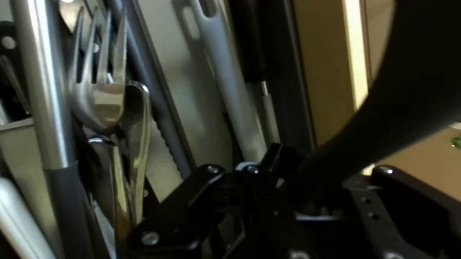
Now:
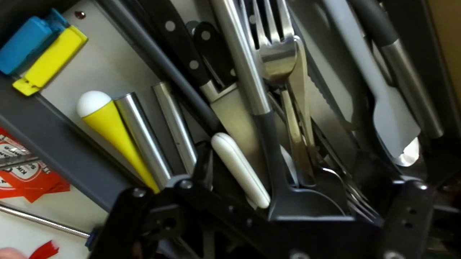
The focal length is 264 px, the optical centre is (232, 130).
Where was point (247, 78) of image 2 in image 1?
[40, 114]
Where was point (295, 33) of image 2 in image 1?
[139, 81]
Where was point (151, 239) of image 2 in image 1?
on the gripper
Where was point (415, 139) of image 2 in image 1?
hidden
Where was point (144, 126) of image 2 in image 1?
out of view
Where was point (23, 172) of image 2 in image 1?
out of view
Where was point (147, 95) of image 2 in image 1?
out of view
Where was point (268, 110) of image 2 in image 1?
[65, 164]
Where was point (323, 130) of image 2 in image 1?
hidden
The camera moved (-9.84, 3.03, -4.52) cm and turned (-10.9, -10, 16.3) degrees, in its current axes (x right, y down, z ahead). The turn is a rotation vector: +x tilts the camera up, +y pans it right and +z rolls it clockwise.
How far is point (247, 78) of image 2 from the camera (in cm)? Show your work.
In image 1: (40, 114)
Lens distortion: small
Without the rotation = (40, 114) rotated by (10.9, 10, -16.3) degrees = (97, 111)
Parallax in x = 97 - 247 = -150 px
Pixels from centre = 97 - 232 = -135 px
Depth = (focal length × move right - pixels from centre × move ahead) / parallax = (264 × (-9.84) - (-135) × (-4.52)) / (-150) = (-2597.76 - 610.2) / (-150) = -3207.96 / (-150) = 21.4 cm
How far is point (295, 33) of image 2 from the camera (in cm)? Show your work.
In image 1: (139, 81)
Lens distortion: small
Without the rotation = (139, 81) rotated by (10.9, 10, -16.3) degrees = (168, 53)
Parallax in x = 168 - 295 = -127 px
Pixels from centre = 168 - 232 = -64 px
Depth = (focal length × move right - pixels from centre × move ahead) / parallax = (264 × (-9.84) - (-64) × (-4.52)) / (-127) = (-2597.76 - 289.28) / (-127) = -2887.04 / (-127) = 22.7 cm
